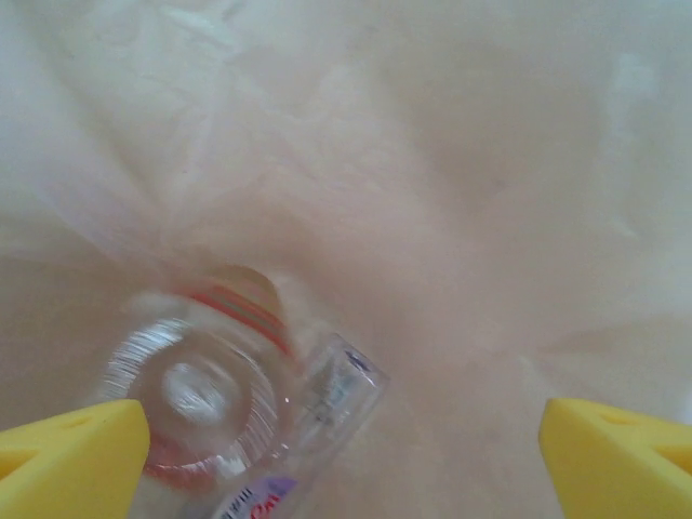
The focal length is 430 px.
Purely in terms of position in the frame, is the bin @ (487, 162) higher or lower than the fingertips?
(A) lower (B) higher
(B) higher
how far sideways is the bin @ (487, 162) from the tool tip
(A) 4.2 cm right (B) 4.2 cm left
(A) 4.2 cm right
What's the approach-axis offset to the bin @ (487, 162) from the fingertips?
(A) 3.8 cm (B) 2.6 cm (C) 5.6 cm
(C) 5.6 cm
